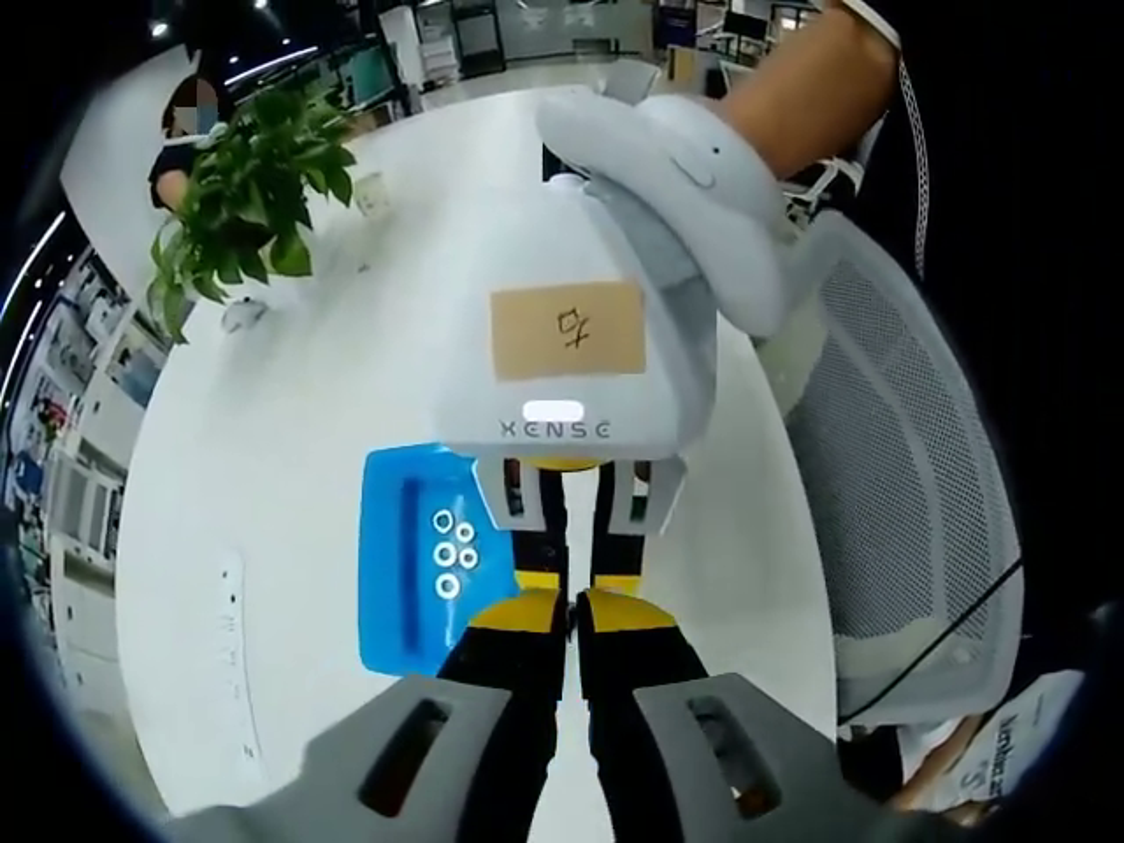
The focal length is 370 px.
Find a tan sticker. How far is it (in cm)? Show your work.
Location: (575, 329)
Opposite edges: (493, 335), (644, 326)
Apparent size = sqrt((644 - 493)**2 + (335 - 326)**2) = 151 px
Actual size ~ 2.5 cm
Distance = focal length * actual size / apparent size = 370 * 2.5 / 151 = 6.1 cm
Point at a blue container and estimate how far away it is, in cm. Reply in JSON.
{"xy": [418, 487], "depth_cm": 29.7}
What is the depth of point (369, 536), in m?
0.23
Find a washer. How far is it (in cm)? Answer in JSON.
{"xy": [446, 583], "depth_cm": 25.8}
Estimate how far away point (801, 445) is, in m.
0.34
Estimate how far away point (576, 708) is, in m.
0.21
